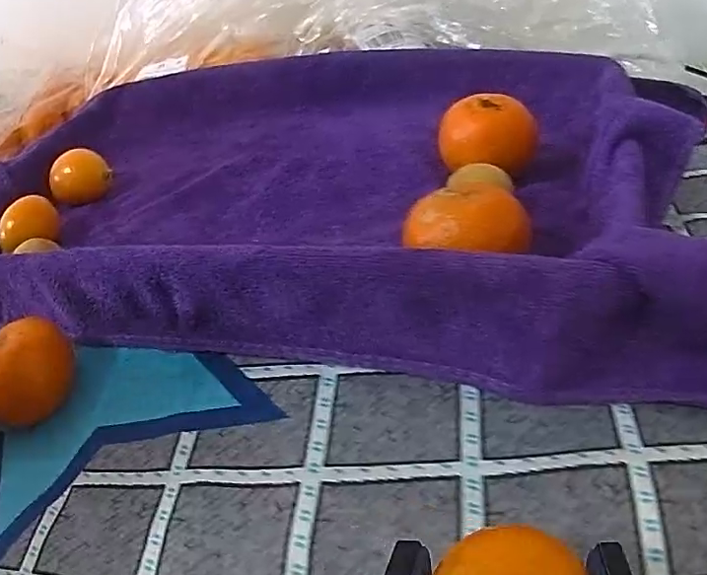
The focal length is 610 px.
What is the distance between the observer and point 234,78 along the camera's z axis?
1.195 ft

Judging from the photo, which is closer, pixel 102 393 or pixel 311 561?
pixel 311 561

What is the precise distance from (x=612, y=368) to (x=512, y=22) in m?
0.309

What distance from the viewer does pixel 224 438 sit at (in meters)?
0.173

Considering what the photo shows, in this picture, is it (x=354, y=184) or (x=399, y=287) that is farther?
(x=354, y=184)

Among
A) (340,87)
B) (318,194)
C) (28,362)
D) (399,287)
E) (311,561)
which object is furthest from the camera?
(340,87)

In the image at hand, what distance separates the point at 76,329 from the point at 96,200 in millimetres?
122

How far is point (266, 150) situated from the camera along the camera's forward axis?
0.320 metres

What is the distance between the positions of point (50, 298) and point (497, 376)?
167 mm

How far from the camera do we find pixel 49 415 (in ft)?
0.643

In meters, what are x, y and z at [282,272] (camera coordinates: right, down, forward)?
(-0.021, -0.005, 0.175)

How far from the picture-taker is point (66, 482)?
17.1cm

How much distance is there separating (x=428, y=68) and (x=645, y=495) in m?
0.265

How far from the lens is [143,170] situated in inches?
13.30

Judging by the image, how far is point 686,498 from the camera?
12.4 cm

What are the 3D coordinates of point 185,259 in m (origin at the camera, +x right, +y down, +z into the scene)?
(-0.052, -0.010, 0.185)

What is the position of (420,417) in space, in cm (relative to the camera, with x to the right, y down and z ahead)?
(1.8, 3.6, 16.4)

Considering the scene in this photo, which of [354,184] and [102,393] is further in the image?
[354,184]

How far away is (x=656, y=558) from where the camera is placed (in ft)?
0.376

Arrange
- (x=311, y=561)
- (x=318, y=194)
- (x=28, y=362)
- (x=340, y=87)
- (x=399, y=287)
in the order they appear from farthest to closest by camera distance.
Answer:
(x=340, y=87)
(x=318, y=194)
(x=28, y=362)
(x=399, y=287)
(x=311, y=561)

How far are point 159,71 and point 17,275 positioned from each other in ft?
0.836

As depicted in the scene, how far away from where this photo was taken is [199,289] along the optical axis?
188 mm

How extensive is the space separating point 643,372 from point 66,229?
0.920 feet
